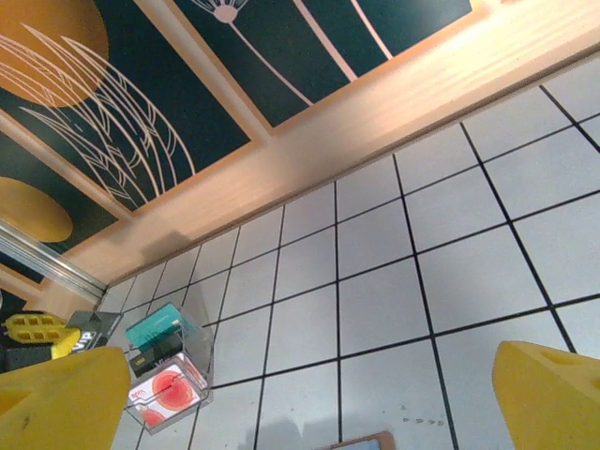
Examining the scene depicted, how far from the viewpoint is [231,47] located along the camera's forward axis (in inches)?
19.71

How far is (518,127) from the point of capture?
44.1 centimetres

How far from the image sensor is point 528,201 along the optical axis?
1.225 feet

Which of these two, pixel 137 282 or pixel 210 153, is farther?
pixel 137 282

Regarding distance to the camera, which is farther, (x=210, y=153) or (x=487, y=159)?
(x=210, y=153)

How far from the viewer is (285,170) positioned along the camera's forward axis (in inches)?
24.95

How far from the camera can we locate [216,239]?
2.305ft

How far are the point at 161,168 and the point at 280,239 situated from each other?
256mm

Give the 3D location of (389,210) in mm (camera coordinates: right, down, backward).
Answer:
(117, -24, -482)

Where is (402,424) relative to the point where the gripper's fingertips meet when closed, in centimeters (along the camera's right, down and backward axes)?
(8.5, 13.1, -21.8)

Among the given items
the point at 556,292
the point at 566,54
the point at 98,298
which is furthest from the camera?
the point at 98,298

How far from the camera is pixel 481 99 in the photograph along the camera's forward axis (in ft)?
1.703

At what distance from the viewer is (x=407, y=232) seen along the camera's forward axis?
0.440m

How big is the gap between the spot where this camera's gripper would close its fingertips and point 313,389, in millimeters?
317

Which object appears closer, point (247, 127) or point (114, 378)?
point (114, 378)

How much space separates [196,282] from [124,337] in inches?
6.94

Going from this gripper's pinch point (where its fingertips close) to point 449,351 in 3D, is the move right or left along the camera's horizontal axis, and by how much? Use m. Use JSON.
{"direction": "right", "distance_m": 0.131}

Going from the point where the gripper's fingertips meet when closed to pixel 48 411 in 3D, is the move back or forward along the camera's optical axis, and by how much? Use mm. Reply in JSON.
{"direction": "back", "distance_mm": 26}

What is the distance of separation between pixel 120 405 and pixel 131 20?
53.8cm

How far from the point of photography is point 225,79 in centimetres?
53.2

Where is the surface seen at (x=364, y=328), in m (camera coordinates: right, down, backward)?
(0.068, 0.105, -0.392)

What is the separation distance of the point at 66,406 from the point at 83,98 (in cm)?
62.1

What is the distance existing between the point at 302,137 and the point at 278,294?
25.2 centimetres

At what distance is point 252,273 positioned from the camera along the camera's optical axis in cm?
56.9

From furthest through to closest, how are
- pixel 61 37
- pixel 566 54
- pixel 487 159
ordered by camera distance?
pixel 61 37 → pixel 566 54 → pixel 487 159

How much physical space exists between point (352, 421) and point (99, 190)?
61.2cm

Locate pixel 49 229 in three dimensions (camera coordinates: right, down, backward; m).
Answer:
(-0.535, 0.001, -0.783)
